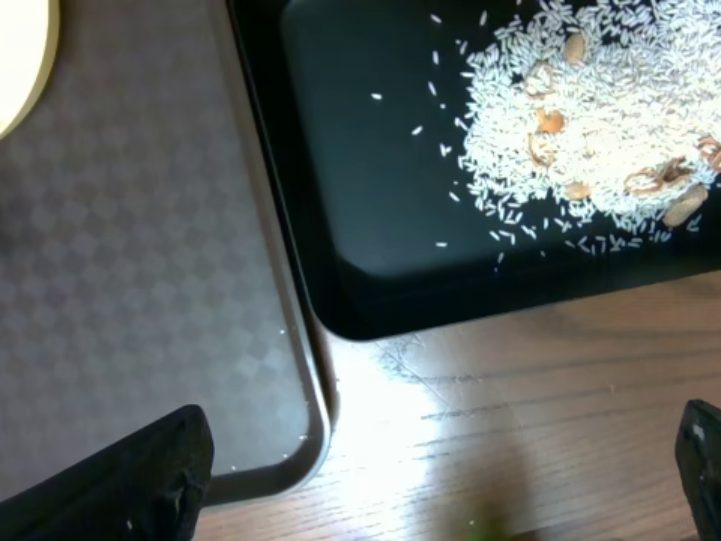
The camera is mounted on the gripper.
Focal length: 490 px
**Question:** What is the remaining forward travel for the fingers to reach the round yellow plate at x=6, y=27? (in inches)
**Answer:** Around 7.9 in forward.

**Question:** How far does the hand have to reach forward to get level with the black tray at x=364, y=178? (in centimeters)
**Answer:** Roughly 19.3 cm ahead of the tips.

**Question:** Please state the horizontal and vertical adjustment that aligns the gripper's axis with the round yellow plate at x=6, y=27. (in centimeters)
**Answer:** It's 21.9 cm left and 8.0 cm up.

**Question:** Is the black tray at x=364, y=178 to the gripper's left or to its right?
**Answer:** It's left for the black tray at x=364, y=178.

